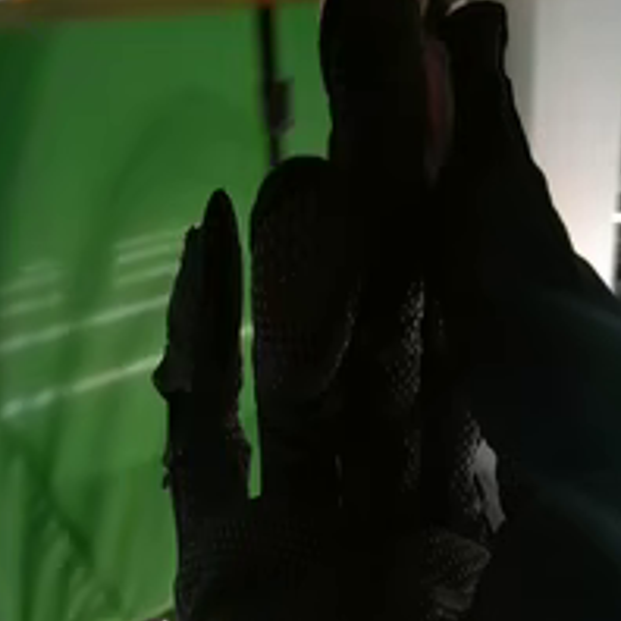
> Let me know the depth of pixel 312,98. Roughly is fine.
1211 mm
> What's the depth to pixel 155,588? Roughly is fine.
1344 mm
> depth of pixel 544,36
Roughly is fine.
2235 mm
> Determine the distance from pixel 155,588 to pixel 312,98. Roughly is fine.
1164 mm
> camera to pixel 183,98 distance pls
Roughly is fine.
1156 mm
> Tell me the distance from the viewpoint to pixel 7,286. Roughly is fine.
1056 mm
